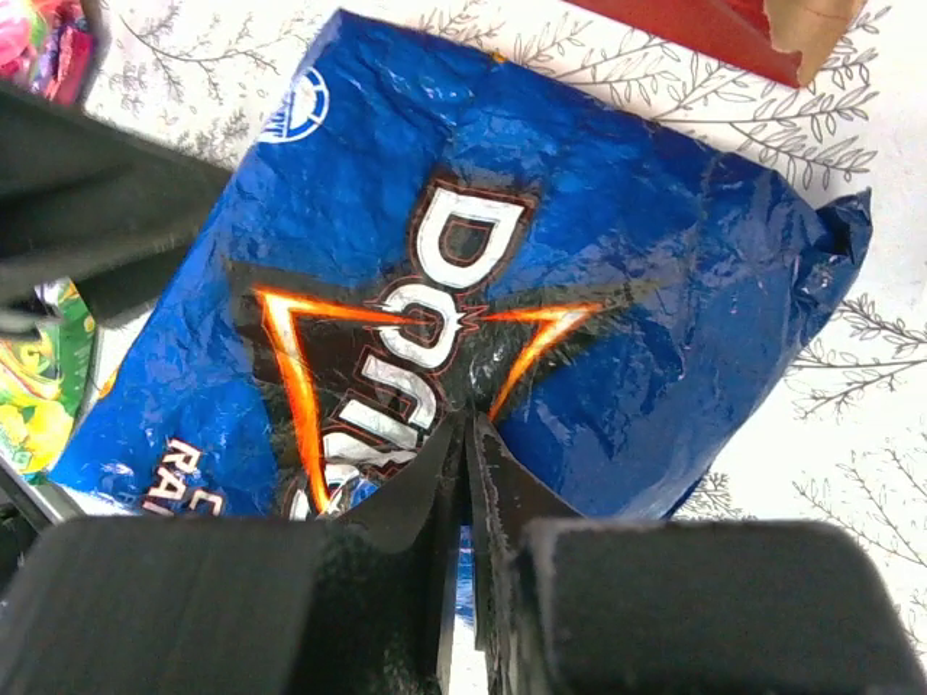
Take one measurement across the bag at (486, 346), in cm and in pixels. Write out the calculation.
True span ≈ 14.0 cm
Edges: (197, 240), (728, 436)
Span in pixels = √((728 - 197)² + (436 - 240)²) = 566 px
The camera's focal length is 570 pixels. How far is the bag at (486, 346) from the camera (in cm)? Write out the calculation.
Distance = focal length × true span / span in pixels = 570 × 14.0 / 566 = 14.1 cm
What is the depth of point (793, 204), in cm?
13.3
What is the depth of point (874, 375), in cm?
14.3
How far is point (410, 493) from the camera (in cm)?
9.0
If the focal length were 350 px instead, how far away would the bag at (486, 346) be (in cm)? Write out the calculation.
Distance = focal length × true span / span in pixels = 350 × 14.0 / 566 = 8.7 cm
